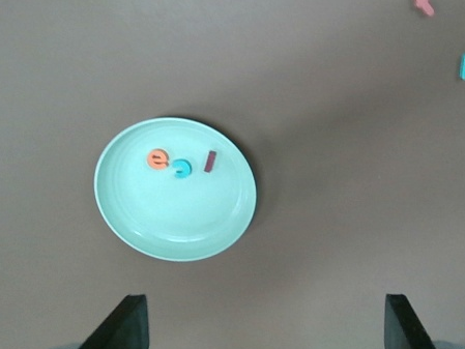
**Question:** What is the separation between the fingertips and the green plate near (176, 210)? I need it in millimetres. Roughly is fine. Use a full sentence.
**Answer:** From the fingertips, the distance to the green plate near (176, 210) comes to 389 millimetres.

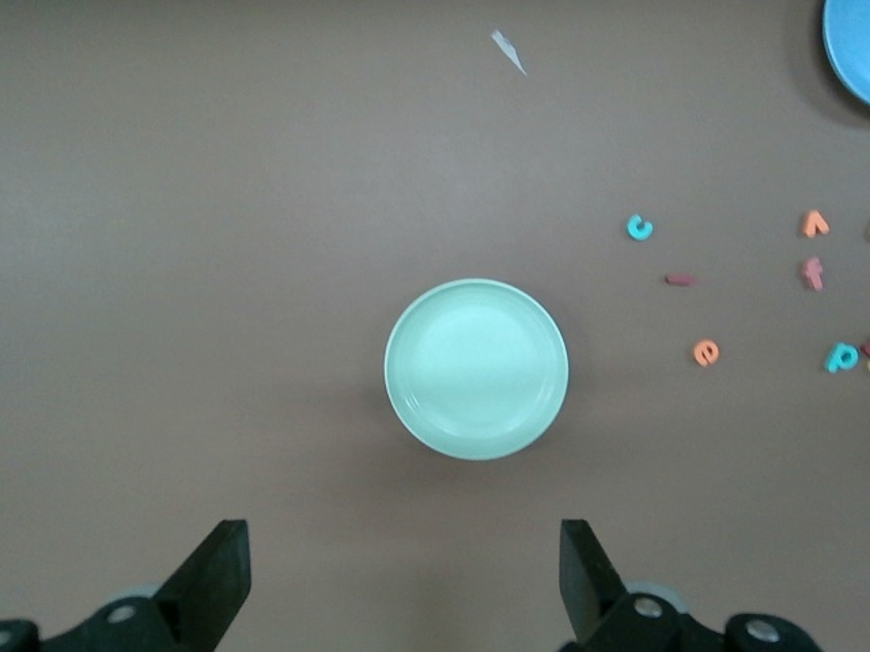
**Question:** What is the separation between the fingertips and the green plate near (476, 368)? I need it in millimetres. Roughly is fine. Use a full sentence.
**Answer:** From the fingertips, the distance to the green plate near (476, 368) comes to 424 millimetres.

